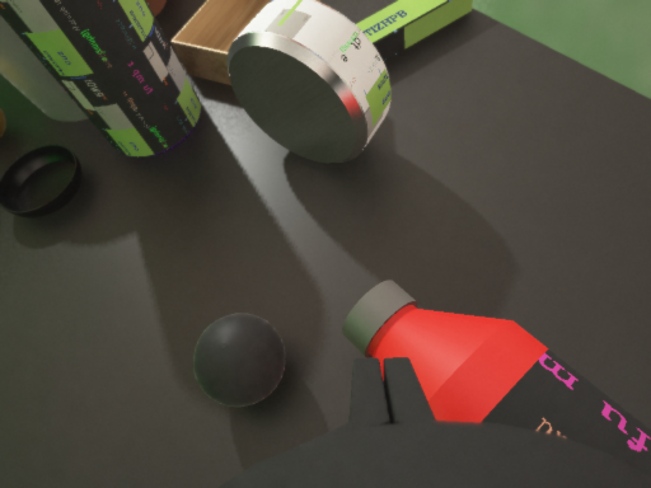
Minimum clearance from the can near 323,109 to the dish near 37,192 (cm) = 11.5
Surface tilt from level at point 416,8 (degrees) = 0
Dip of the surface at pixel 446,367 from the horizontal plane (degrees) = 34
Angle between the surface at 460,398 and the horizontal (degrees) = 14
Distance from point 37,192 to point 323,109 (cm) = 20.3
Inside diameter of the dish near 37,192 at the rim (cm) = 5.1
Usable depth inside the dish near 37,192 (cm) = 1.1
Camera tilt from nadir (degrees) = 31
